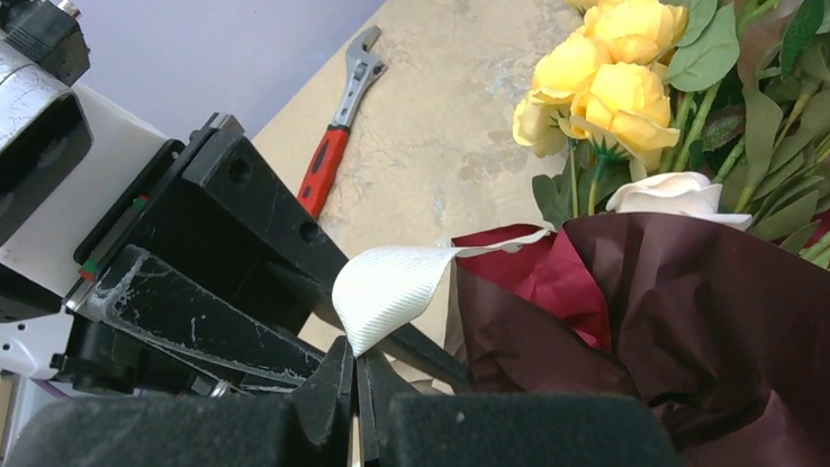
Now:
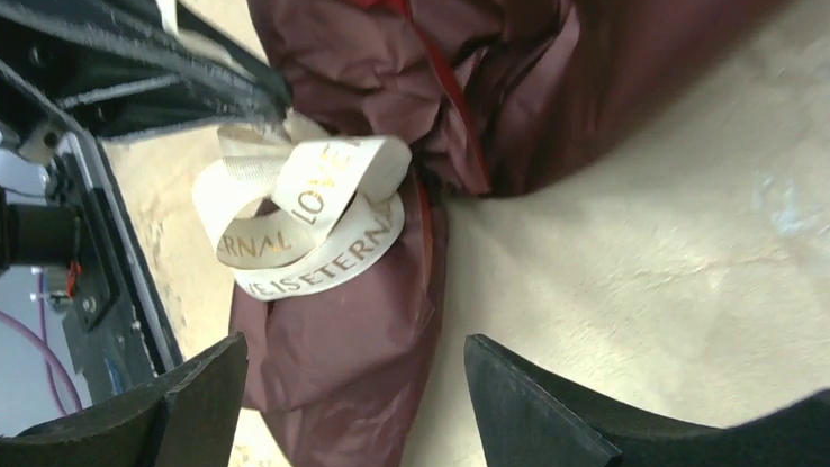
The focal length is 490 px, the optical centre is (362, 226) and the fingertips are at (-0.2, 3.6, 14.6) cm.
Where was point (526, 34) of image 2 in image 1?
[727, 409]
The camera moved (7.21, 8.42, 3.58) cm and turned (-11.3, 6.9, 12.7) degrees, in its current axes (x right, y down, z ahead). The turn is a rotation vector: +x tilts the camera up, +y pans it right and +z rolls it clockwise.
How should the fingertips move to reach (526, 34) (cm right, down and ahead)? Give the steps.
In image 1: (727, 409)
Lens distortion: small
With the camera's turn undone = (727, 409) rotated by (11.3, -6.9, -12.7) degrees = (649, 228)
Parallax in y = 228 - 34 = 194 px
Pixels from centre = 228 - 226 = 2 px
Depth = (focal length × move down - pixels from centre × move ahead) / parallax = (490 × 8.42 - 2 × 3.58) / 194 = (4125.8 - 7.16) / 194 = 4118.64 / 194 = 21.2 cm
Right of the camera = (x - centre x) × depth / focal length = (526 - 362) × 21.2 / 490 = 7.1 cm
Down from the camera = (y - centre y) × depth / focal length = (34 - 226) × 21.2 / 490 = -8.3 cm
From the fingertips = (right, down, depth) - fingertips = (7.1, -8.3, 21.2) - (-0.2, 3.6, 14.6) = (7.3, -11.9, 6.6) cm
Would the fingertips close on that exact spot? no
